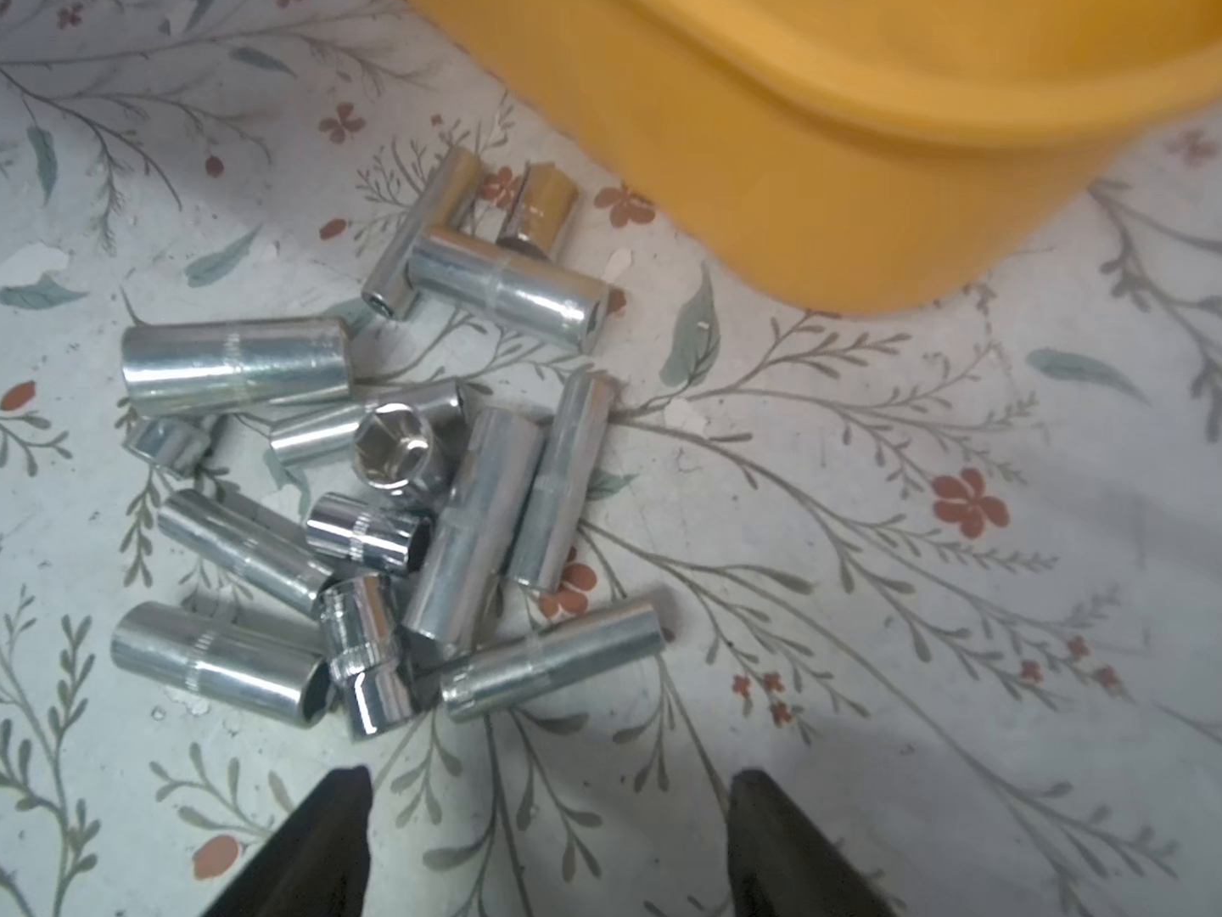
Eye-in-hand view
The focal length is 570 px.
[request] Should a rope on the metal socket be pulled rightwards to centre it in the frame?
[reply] yes
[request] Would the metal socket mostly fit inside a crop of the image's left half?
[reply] yes
